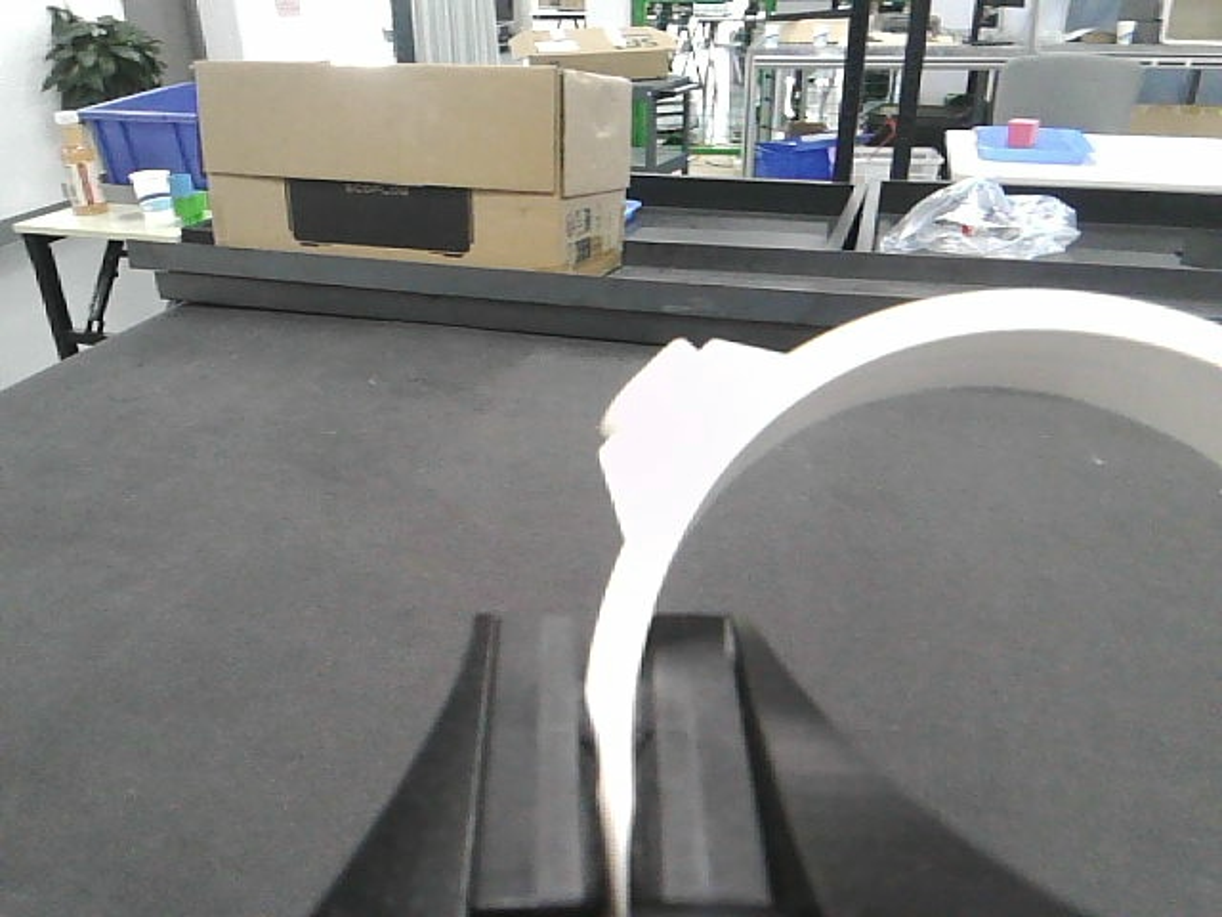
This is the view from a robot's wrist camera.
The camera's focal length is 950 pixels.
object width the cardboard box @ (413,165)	221 mm
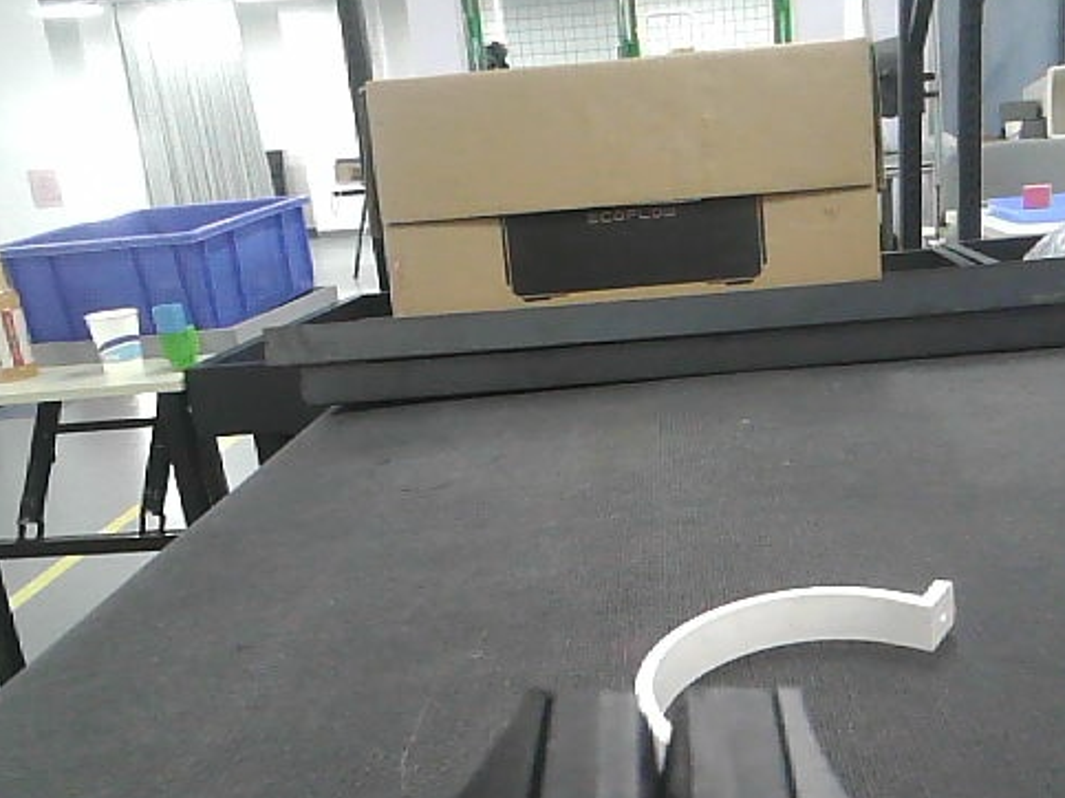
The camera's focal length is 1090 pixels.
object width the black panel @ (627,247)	73 mm
